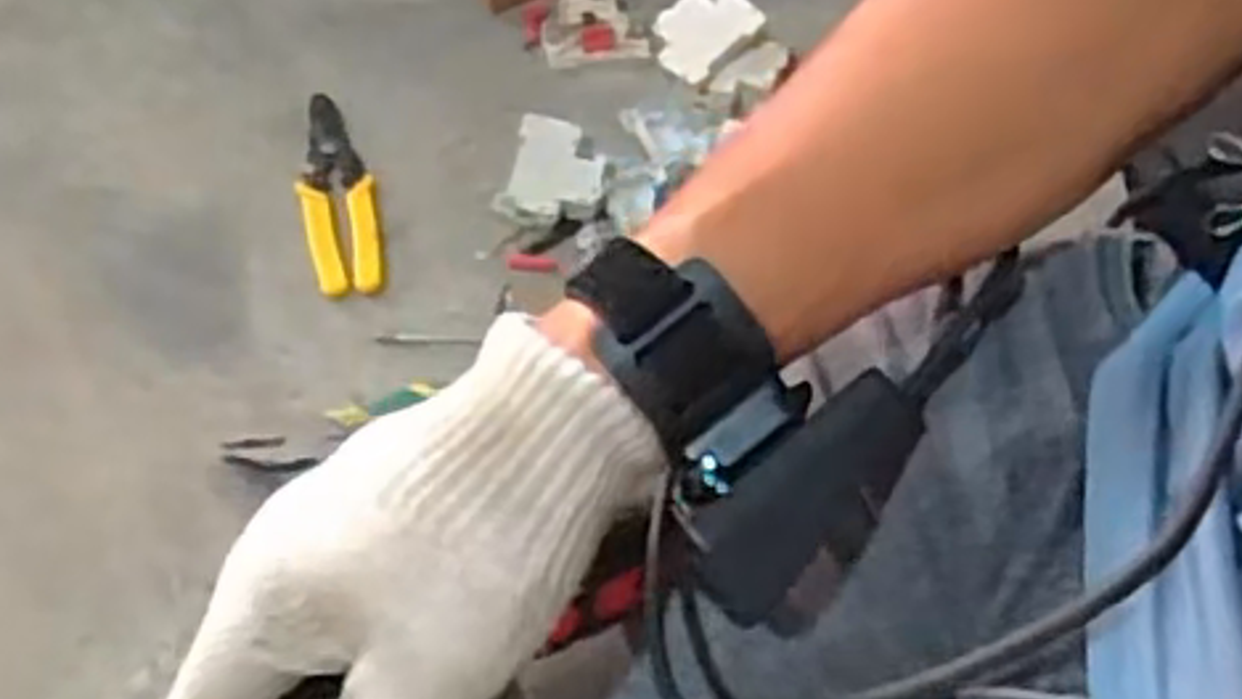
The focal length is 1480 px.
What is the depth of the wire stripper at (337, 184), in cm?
103.9
